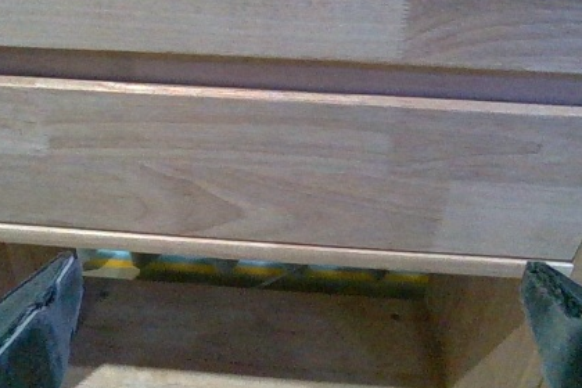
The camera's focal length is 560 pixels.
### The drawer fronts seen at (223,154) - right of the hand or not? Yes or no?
No.

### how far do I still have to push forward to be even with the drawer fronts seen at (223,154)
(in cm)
Around 27.9 cm forward.

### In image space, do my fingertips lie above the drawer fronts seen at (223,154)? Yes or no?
No.

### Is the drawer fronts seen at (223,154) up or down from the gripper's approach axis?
It's down in the gripper's frame.

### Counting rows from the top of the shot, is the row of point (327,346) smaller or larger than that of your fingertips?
The row number is larger for point (327,346).

